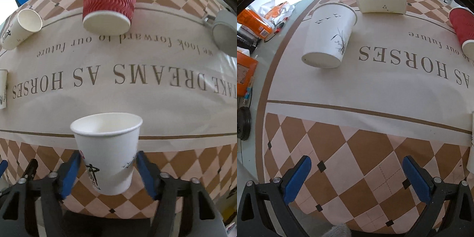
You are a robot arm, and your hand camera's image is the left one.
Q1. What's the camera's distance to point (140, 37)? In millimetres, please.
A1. The camera is 136 mm from point (140, 37).

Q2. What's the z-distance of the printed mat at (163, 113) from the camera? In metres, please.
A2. Somewhere near 0.149 m.

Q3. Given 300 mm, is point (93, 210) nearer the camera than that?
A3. Yes.

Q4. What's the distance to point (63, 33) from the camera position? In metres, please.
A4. That's 0.139 m.

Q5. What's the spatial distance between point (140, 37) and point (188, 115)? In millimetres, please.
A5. Somewhere around 138 mm.

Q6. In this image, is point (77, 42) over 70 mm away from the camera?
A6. Yes.

